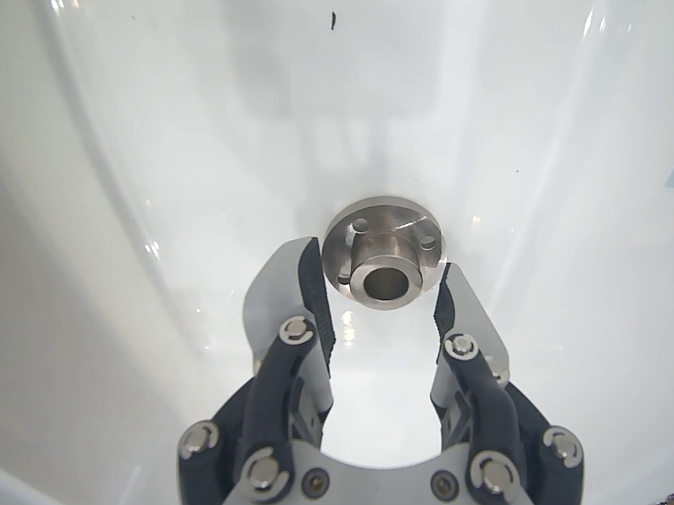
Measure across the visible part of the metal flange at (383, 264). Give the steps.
True size ≈ 4.8 cm
Opposite edges: (378, 196), (387, 310)
Size in the image = √((387 − 378)² + (310 − 196)²) = 114 px
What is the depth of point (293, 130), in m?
0.11
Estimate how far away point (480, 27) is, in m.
0.09
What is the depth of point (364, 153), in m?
0.12
